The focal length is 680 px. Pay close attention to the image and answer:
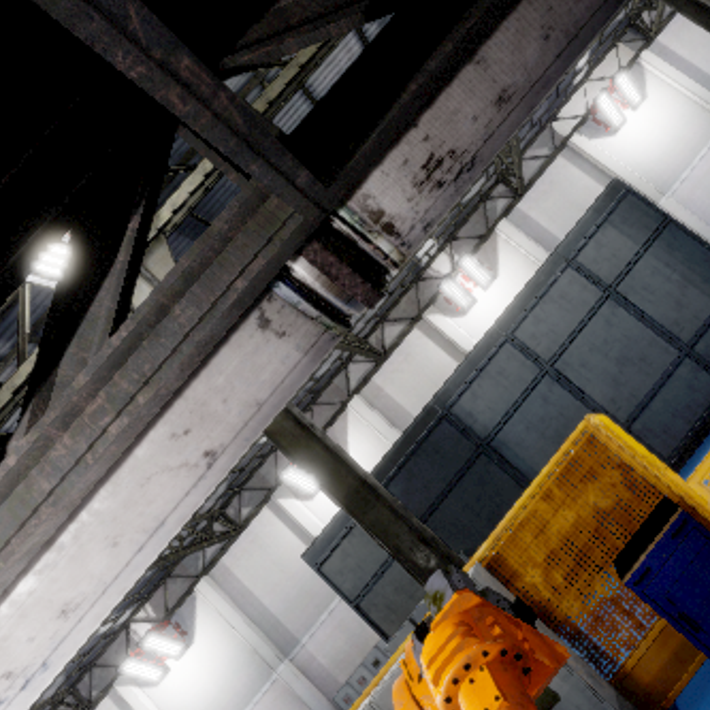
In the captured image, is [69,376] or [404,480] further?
[404,480]

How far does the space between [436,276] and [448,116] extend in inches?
876

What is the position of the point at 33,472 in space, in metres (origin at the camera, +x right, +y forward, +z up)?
(-0.85, 2.07, -0.30)

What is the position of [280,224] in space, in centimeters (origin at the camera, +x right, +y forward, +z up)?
(-20, 194, 37)

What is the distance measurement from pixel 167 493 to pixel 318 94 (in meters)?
11.1

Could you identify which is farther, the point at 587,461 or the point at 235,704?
the point at 235,704

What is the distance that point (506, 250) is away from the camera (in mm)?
23274

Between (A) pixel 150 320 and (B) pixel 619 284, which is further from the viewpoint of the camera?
(B) pixel 619 284

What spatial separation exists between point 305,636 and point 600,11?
80.3ft

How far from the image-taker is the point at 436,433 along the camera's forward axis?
1387cm

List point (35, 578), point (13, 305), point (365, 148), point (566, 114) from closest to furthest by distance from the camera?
point (365, 148), point (35, 578), point (13, 305), point (566, 114)

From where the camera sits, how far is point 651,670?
652 cm

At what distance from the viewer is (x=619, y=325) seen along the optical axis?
1300 centimetres

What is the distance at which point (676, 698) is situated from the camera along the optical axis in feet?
21.0

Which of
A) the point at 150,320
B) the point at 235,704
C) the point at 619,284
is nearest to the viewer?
the point at 150,320

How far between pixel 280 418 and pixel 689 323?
8544 millimetres

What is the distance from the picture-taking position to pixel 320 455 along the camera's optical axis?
27.9 ft

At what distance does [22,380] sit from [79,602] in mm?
8368

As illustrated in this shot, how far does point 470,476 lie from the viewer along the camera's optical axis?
13616 millimetres

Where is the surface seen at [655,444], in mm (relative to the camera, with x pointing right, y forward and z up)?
(5812, 12656, -1704)

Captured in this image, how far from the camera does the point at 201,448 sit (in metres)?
2.17

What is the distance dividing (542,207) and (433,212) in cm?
2238

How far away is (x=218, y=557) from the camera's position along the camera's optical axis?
25.2 metres
